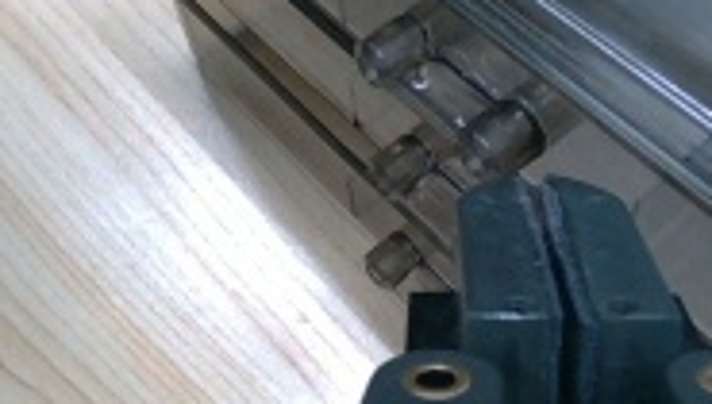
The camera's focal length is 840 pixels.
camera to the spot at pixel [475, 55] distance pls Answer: 5.1 in.
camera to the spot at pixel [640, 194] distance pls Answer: 4.0 in.
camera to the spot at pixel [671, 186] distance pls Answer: 4.1 in.
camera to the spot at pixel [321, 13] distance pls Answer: 6.7 in.
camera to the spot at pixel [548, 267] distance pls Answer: 3.2 in.
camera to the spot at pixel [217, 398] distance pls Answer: 8.1 in.
